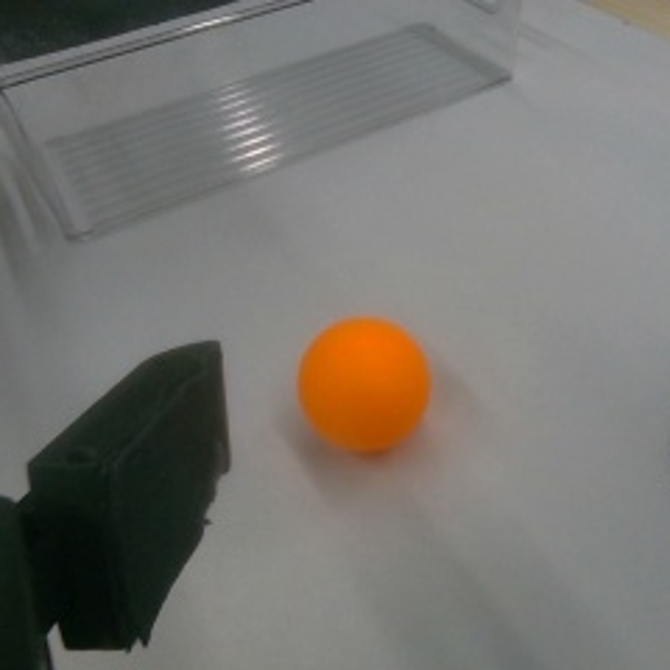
[request] Which has the larger distance to the camera, the tray or the ball?
a. the ball b. the tray
[reply] b. the tray
[request] Tell me if the ball would slide into a 0.02 meters opening without touching the sides.
a. Yes b. No
[reply] b. No
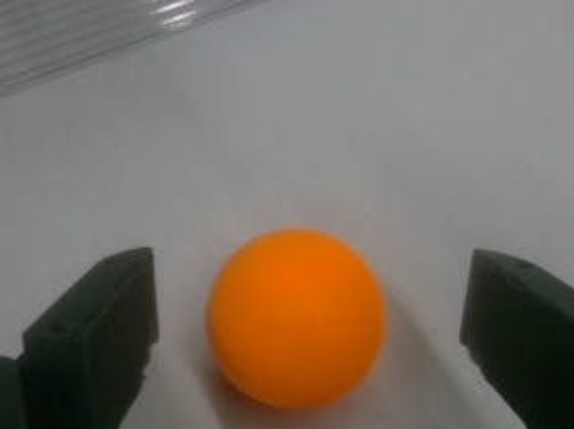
[request] Tell me if the orange ball would slide into a 0.065 meters opening without touching the sides.
a. No b. Yes
[reply] b. Yes
